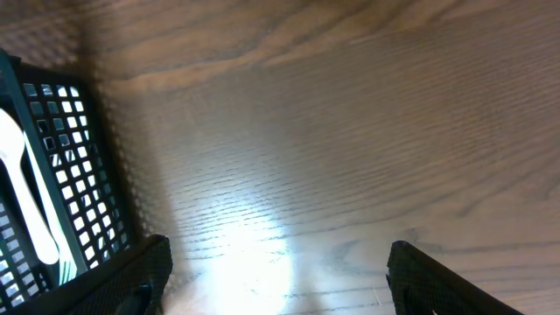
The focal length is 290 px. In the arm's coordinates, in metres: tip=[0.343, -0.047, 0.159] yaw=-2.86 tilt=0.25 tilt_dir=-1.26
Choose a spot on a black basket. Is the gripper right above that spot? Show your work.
Black basket: pixel (47, 101)
Going straight down, the gripper lands at: (279, 161)
Offset right in the image: about -0.164 m
Offset up in the image: about 0.054 m
Image right, in the arm's axes = (cos(yaw), sin(yaw)) = (cos(-2.86), sin(-2.86)) = (-0.961, -0.278)
Image up, in the arm's axes = (-sin(yaw), cos(yaw)) = (0.278, -0.961)
Move = offset right * image right + offset up * image up = -0.164 * (-0.961, -0.278) + 0.054 * (0.278, -0.961) = (0.173, -0.006) m
Target = tip + move = (0.343, -0.047) + (0.173, -0.006) = (0.516, -0.053) m
Distance to move = sqrt(0.173^2 + (-0.006)^2) = 0.173 m
Lined up (within 0.02 m)? 0.173 >= 0.02, so no
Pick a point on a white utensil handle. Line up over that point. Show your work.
White utensil handle: pixel (41, 239)
Going straight down, the gripper lands at: (279, 161)
Offset right in the image: about -0.231 m
Offset up in the image: about -0.078 m
Image right, in the arm's axes = (cos(yaw), sin(yaw)) = (cos(-2.86), sin(-2.86)) = (-0.961, -0.278)
Image up, in the arm's axes = (-sin(yaw), cos(yaw)) = (0.278, -0.961)
Move = offset right * image right + offset up * image up = -0.231 * (-0.961, -0.278) + (-0.078) * (0.278, -0.961) = (0.200, 0.139) m
Target = tip + move = (0.343, -0.047) + (0.200, 0.139) = (0.543, 0.092) m
Distance to move = sqrt(0.200^2 + 0.139^2) = 0.244 m
Lined up to begin with (within 0.02 m)? 0.244 >= 0.02, so no
